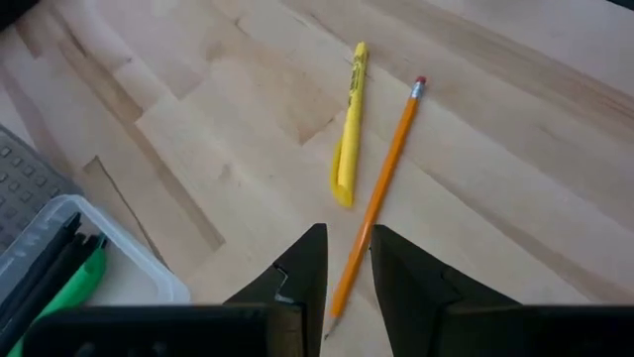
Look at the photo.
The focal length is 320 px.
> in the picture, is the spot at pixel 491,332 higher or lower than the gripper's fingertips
Lower.
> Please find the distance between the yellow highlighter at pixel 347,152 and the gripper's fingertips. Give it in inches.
About 5.1 inches.
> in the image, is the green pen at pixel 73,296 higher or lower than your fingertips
Lower.
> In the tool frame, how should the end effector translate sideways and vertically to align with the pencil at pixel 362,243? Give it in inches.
Right by 0.7 inches, then down by 2.2 inches.
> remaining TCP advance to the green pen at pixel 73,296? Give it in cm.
About 8.4 centimetres.
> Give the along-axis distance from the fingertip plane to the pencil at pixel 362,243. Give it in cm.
About 9.0 centimetres.
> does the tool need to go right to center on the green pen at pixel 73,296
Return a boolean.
False
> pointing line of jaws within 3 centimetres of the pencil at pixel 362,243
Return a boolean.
False
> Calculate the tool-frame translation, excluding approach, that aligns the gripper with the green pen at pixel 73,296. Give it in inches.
Left by 7.2 inches, then down by 3.7 inches.
